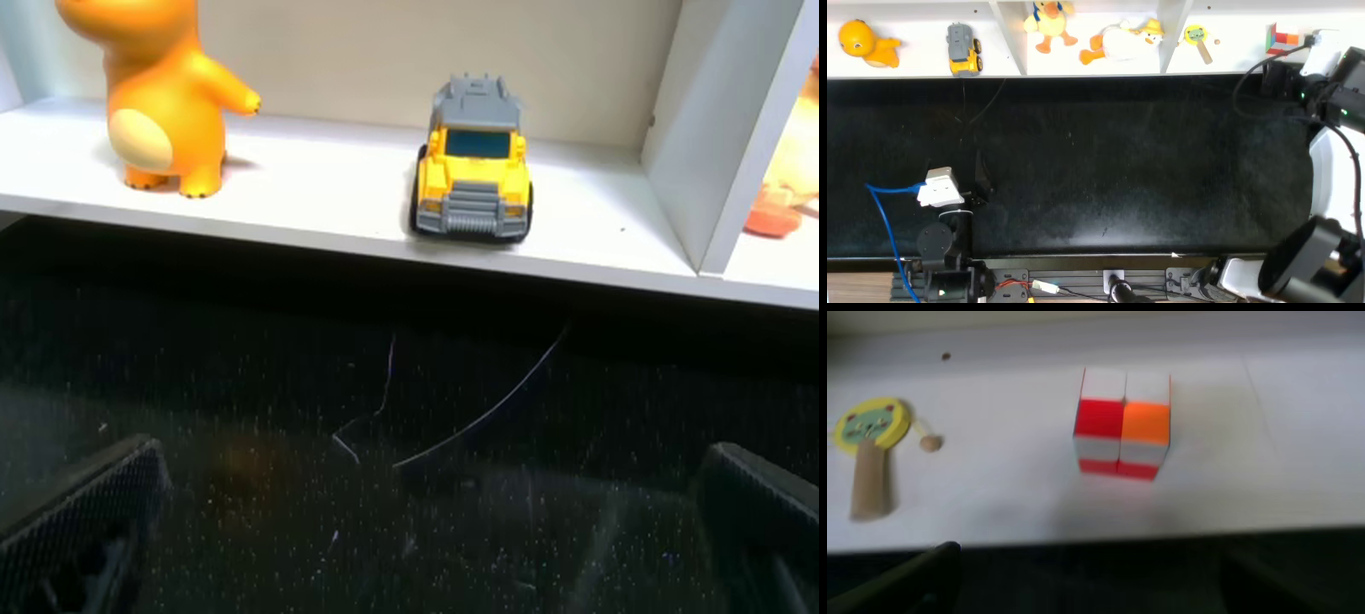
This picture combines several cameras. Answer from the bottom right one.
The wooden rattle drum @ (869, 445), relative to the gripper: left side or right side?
left
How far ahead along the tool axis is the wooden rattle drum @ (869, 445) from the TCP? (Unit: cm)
11.1
